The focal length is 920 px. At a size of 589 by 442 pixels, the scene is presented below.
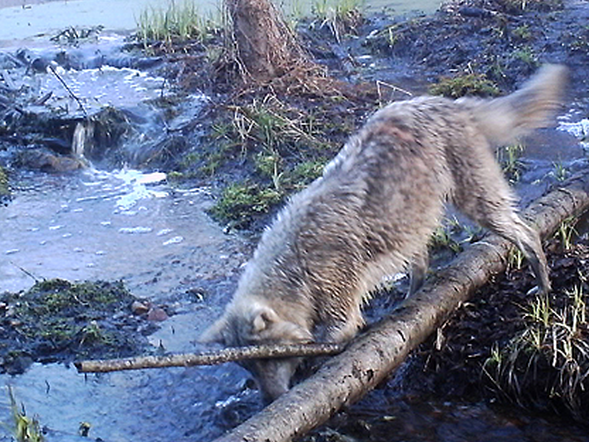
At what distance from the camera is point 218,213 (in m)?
8.58

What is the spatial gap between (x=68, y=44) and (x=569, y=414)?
12.7 m

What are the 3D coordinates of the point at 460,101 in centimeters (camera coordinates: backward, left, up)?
(-601, -108, 78)

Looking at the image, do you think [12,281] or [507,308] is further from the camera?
[12,281]

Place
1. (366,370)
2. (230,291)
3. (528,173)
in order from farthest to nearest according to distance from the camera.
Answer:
(528,173) → (230,291) → (366,370)

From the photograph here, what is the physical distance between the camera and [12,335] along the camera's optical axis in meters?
6.45

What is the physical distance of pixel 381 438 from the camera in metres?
5.14

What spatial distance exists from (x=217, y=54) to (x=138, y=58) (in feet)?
7.44

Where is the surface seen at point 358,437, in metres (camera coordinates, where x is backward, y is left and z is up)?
(-5.16, -0.36, -1.21)

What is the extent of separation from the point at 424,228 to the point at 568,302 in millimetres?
978

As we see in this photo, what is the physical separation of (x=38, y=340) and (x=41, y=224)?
2.63 metres

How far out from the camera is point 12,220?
8.89m

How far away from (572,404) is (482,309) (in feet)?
3.20

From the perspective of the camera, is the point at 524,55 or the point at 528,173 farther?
the point at 524,55

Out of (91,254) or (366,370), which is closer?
(366,370)

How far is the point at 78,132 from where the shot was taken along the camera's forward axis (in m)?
11.2

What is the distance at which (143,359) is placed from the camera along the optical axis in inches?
178

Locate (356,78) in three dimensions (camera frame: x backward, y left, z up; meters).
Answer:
(-12.23, -0.82, 1.90)

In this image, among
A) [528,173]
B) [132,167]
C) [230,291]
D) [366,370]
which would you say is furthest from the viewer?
[132,167]

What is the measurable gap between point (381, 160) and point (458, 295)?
992 mm

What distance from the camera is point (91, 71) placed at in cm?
1416

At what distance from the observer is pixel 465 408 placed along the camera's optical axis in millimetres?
5334

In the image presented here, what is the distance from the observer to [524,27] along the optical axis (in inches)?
516
